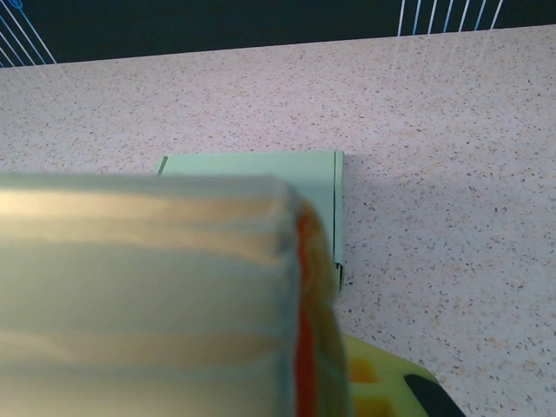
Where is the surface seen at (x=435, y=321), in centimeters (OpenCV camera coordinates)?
(10.2, 7.1, 21.9)

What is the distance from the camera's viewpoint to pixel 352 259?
254mm

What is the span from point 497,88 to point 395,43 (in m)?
0.138

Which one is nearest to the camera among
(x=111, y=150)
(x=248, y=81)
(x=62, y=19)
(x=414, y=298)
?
(x=414, y=298)

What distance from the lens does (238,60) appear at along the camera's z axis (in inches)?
17.69

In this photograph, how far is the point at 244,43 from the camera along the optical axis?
1.517 ft

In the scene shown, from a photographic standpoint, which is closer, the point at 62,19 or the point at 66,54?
the point at 62,19

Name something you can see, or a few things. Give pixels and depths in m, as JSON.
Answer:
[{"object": "green sheet", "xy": [261, 165], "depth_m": 0.266}]

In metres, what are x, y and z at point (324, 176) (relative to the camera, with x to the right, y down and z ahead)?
(0.033, -0.026, 0.250)

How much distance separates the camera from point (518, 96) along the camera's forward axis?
0.338m

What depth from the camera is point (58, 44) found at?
491mm

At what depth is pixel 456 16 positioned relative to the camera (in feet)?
1.350

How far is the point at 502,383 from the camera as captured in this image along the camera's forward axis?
19.4 centimetres

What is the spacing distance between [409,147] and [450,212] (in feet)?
0.257

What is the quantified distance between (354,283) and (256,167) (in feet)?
0.373

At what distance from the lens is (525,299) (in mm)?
220

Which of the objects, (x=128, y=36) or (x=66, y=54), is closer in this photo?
(x=128, y=36)

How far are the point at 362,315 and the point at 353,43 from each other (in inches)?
14.14
